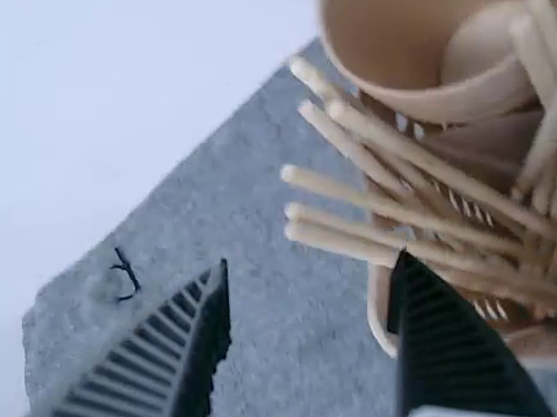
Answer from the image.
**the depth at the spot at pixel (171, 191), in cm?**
That's 42.8 centimeters.

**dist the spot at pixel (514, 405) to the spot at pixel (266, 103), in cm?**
My estimate is 33.3 centimeters.

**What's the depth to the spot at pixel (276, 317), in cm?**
37.0 centimeters or so.

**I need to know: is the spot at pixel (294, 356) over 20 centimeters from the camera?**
Yes

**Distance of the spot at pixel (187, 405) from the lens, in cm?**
Estimated at 9.2 centimeters.

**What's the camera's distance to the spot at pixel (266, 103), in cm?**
It's 39.6 centimeters away.

